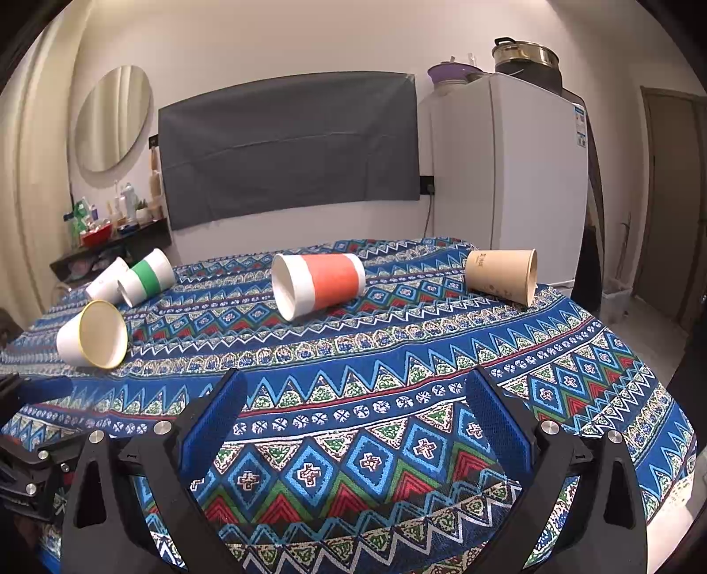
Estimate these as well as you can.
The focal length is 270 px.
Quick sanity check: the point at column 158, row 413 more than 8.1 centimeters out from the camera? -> Yes.
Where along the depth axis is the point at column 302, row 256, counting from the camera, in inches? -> 11.3
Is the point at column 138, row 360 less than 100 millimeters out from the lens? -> No.
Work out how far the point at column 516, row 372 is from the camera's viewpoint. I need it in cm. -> 19.5
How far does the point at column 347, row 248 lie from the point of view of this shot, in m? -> 0.504
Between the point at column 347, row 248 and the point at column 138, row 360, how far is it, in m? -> 0.392
